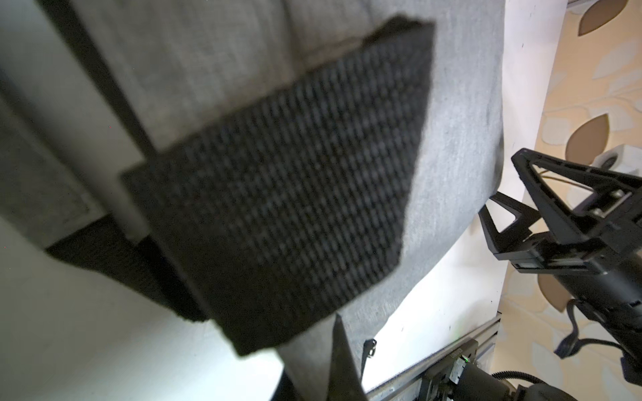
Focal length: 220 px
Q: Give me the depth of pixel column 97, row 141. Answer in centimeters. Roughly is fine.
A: 7 centimeters.
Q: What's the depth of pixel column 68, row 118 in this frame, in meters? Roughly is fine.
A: 0.07 meters.
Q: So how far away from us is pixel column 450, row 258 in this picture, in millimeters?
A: 285 millimeters.
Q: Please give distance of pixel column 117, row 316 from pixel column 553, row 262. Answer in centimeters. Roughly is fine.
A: 33 centimeters.
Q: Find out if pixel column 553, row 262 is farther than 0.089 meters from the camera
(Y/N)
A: Y.
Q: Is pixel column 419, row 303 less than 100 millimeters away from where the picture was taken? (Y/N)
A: N.
